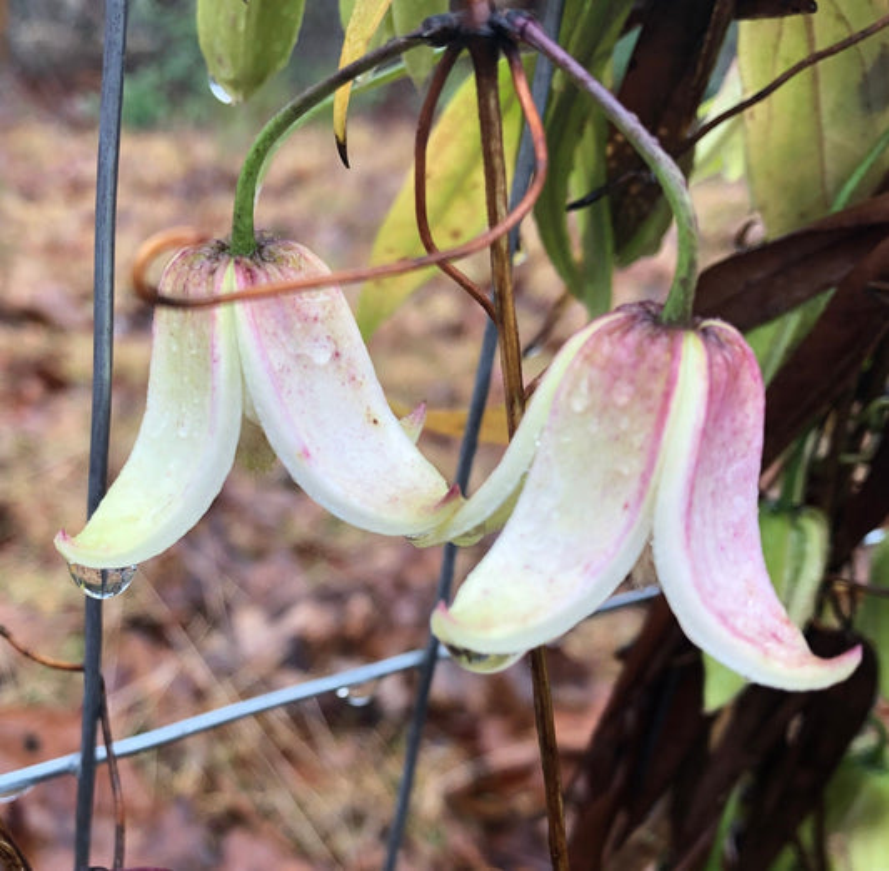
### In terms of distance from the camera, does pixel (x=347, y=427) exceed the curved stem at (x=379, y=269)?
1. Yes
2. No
1

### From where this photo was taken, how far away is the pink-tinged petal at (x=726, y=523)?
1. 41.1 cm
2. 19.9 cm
2

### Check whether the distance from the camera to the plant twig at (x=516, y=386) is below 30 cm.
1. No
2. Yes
2

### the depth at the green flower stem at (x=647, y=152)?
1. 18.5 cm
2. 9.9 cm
1

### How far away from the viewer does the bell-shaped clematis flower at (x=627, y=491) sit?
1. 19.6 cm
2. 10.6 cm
1

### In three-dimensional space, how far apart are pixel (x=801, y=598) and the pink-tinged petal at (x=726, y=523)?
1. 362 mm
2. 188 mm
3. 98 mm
3

